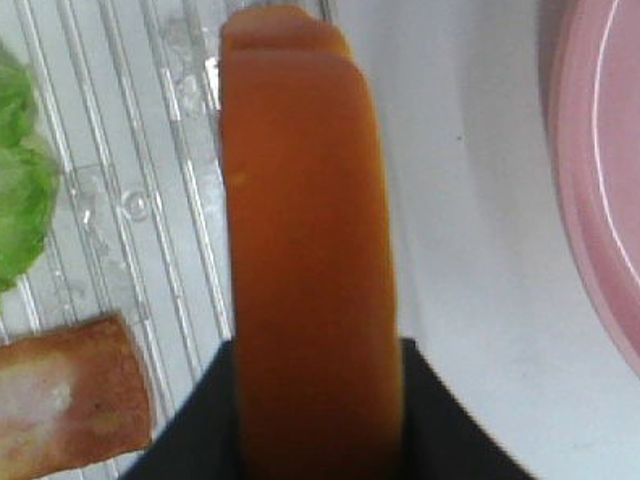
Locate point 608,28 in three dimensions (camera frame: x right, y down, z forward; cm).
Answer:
(7.2, -5.3, 19.7)

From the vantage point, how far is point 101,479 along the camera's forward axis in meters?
0.254

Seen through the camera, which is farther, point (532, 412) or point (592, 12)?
point (532, 412)

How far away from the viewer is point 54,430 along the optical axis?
9.56 inches

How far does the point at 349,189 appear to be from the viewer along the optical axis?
84 mm

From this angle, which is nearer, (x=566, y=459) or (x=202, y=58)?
(x=202, y=58)

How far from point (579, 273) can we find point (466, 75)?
0.198 feet

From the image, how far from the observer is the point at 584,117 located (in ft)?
0.649

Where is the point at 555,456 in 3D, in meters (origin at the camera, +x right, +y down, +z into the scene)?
(0.071, 0.065, 0.249)

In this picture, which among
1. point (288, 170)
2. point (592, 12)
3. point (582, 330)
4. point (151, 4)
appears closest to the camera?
point (288, 170)

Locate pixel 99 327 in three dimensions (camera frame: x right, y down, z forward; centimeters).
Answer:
(-6.5, 2.5, 23.6)

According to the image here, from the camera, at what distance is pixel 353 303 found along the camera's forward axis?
84 mm

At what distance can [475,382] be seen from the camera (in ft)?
0.794

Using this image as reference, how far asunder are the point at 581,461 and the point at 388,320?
0.188 m

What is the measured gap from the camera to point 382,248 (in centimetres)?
8.5

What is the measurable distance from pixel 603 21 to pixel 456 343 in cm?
9.9

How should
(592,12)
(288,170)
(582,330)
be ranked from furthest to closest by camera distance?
(582,330) > (592,12) > (288,170)

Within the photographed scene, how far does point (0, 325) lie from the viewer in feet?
0.787

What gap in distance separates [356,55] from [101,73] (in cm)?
7.0

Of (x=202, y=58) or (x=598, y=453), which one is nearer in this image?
(x=202, y=58)

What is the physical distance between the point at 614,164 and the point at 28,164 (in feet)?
0.519

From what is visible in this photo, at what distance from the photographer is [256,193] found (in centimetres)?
8.3

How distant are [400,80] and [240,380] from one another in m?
0.147
